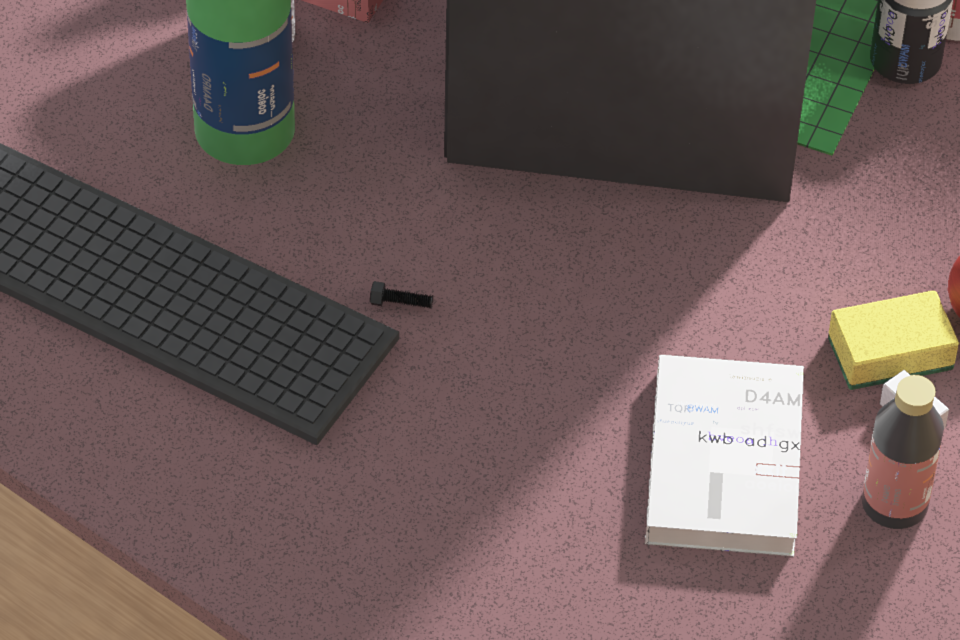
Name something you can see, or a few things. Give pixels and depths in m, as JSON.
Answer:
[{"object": "bottle", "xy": [903, 456], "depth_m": 2.798}, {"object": "sponge", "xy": [892, 339], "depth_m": 2.949}]

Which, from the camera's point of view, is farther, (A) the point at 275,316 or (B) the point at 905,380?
(A) the point at 275,316

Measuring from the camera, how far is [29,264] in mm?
3009

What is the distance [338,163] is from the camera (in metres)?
3.106

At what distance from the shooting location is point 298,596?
2.821 m

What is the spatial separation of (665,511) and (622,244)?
0.987ft

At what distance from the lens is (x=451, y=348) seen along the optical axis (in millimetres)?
2980

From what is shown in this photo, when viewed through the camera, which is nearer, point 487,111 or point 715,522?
point 715,522

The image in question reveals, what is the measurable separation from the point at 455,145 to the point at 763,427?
39.2cm

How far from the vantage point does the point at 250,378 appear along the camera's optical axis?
2.935 meters

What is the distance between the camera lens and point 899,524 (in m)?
2.868

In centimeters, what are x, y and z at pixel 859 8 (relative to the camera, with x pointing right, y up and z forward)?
(34.3, 28.2, 323.1)

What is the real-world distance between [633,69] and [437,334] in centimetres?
27.5

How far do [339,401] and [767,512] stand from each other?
36.3 cm

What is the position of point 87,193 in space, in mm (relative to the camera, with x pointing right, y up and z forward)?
(-336, 108, 3057)

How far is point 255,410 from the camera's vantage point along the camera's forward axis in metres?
2.924

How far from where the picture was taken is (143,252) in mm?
3017
